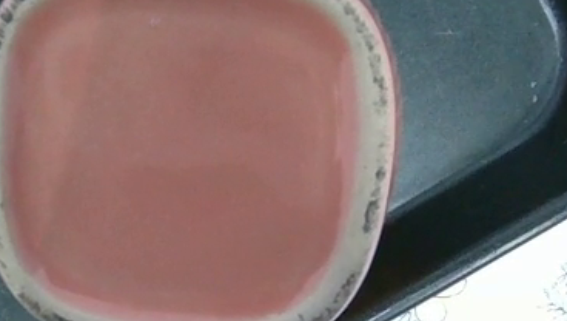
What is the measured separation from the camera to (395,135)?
0.093m

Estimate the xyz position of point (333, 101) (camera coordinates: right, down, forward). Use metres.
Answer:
(0.006, -0.007, 0.090)

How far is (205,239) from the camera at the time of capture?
0.090 meters

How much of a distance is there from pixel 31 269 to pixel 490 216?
0.403 feet

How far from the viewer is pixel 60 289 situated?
0.090 metres

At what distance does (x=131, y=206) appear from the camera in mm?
89

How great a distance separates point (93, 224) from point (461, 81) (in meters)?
0.124

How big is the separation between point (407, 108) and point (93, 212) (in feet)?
0.377

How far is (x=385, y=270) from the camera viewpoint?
7.00 inches

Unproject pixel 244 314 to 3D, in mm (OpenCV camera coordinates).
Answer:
(-6, 22, 92)

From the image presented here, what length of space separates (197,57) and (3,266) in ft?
0.131

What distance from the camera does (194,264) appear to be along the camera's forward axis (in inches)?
3.57

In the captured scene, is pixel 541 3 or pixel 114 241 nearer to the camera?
pixel 114 241

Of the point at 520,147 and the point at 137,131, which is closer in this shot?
the point at 137,131

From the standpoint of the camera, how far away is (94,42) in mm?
86

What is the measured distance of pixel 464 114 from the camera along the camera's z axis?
0.614 ft

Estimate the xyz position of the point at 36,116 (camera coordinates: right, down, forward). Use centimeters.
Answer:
(-3.3, -0.6, 8.7)

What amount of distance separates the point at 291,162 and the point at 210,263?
0.018m

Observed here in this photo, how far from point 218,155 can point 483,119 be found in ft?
0.383

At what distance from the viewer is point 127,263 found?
0.090 metres

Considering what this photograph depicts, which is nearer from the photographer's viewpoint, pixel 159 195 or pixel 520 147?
pixel 159 195
